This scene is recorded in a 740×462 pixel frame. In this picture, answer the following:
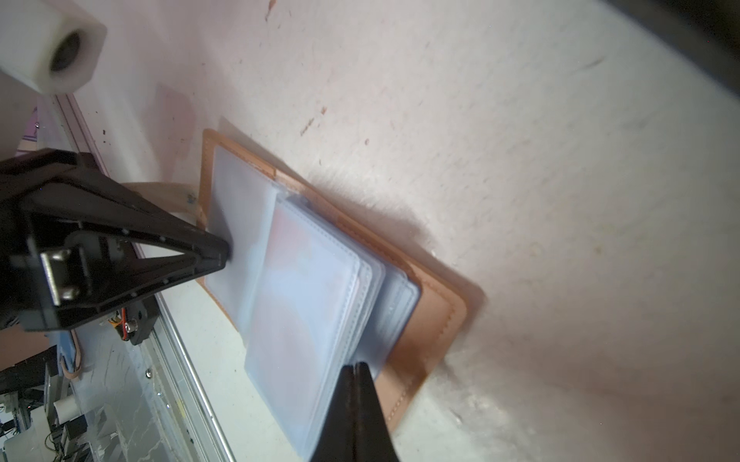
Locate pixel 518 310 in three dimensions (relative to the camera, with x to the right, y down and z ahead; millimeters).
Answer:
(51, 24, 81)

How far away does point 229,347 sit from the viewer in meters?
0.182

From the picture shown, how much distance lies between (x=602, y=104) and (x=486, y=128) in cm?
2.6

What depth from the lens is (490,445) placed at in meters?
0.092

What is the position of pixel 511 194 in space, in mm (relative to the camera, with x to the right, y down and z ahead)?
(46, -10, 77)

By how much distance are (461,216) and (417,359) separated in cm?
5.3

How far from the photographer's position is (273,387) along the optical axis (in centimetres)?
12.8

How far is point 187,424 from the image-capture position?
23.9cm

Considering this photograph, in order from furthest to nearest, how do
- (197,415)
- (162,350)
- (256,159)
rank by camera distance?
1. (162,350)
2. (197,415)
3. (256,159)

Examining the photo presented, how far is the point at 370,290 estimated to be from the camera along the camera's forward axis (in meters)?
0.090

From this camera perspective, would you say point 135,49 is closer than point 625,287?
No

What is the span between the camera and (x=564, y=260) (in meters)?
0.073

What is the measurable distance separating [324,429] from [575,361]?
2.89 inches

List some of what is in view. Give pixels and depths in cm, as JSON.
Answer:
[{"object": "stacked pages", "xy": [312, 304], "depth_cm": 10.4}]

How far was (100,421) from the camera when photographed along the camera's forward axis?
0.429 meters

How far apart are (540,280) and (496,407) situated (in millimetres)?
46

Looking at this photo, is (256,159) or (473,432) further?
(256,159)

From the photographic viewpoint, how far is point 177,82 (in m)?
0.171
